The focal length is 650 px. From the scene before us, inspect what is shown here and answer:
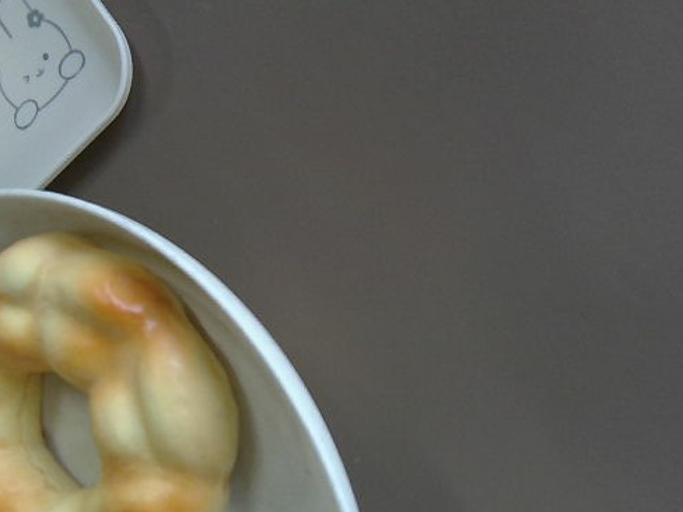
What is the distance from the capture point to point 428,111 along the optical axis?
31.0 centimetres

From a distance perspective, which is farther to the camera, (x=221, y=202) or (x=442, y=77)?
(x=221, y=202)

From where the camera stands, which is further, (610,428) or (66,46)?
(66,46)

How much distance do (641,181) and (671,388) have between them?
0.311 ft

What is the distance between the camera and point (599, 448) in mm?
310

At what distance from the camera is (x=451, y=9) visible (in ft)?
0.993

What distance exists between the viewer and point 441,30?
30.5cm

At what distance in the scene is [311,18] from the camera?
0.318 m

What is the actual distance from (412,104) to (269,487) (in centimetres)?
19.7

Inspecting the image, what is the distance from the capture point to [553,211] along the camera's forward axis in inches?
11.93

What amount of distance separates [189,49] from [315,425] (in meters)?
0.238

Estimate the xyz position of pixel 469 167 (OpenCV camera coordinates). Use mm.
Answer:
(60, -42, 309)

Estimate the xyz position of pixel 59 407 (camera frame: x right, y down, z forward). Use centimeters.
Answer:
(-8.5, 4.6, 19.2)

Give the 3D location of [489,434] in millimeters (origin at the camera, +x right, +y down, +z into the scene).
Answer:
(72, 88, 321)

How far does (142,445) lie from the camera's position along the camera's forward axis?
171 mm

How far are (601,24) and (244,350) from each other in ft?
0.721

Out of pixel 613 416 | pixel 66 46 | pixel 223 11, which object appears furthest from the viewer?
pixel 66 46

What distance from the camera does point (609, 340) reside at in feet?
0.997

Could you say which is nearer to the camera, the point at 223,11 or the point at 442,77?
the point at 442,77

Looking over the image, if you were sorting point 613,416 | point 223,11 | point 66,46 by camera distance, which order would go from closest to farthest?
point 613,416
point 223,11
point 66,46

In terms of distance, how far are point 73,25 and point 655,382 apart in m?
0.346

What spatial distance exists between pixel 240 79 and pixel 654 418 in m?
0.258

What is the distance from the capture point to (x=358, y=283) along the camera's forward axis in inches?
12.92
